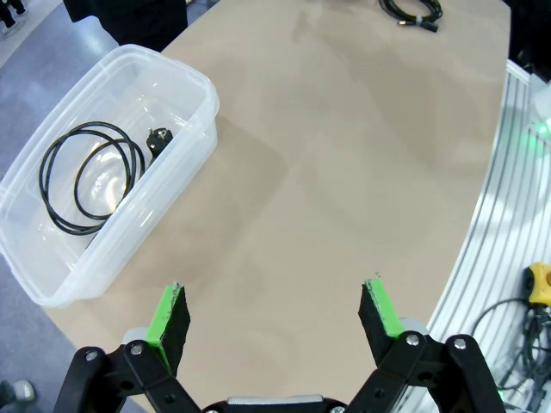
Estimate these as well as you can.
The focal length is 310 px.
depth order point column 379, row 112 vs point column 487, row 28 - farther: Point column 487, row 28.
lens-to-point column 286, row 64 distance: 48.0 cm.
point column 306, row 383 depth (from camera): 34.0 cm.
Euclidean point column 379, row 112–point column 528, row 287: 46.7 cm.
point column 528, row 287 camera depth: 46.8 cm.
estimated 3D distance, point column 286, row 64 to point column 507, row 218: 54.7 cm.
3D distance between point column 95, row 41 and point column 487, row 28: 236.3 cm.
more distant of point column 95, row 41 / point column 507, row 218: Point column 95, row 41.
